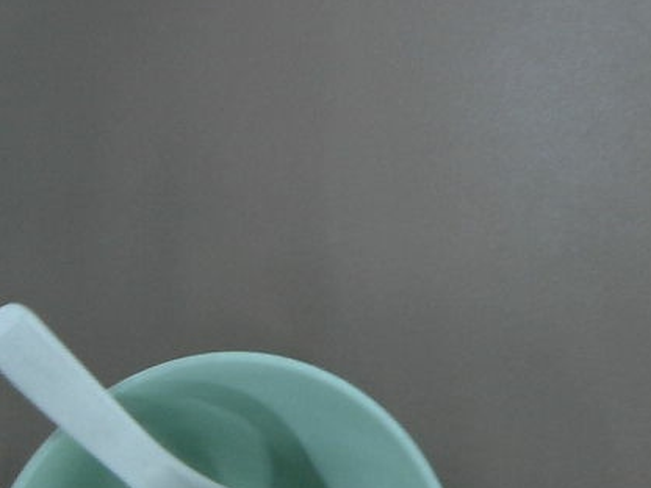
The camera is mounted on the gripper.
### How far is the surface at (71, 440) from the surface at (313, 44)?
20.1 cm.

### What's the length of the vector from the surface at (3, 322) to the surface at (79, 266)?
8.7 cm.

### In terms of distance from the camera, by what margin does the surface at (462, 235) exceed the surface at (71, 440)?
7.5 cm.

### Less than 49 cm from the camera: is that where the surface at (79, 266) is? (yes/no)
Yes.

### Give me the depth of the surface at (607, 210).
29.3 cm.

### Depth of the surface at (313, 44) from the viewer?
33.4 cm.

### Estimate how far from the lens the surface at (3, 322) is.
21.4 cm.

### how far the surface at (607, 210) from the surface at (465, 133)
6.8 cm.

